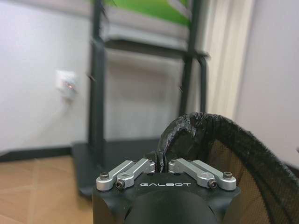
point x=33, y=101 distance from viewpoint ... 85 centimetres
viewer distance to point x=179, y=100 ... 110 centimetres
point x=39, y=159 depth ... 91 centimetres
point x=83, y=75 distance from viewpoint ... 93 centimetres
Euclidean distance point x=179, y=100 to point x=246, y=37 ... 64 centimetres
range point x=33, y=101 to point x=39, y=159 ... 29 centimetres
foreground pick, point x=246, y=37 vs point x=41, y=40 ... Point x=41, y=40
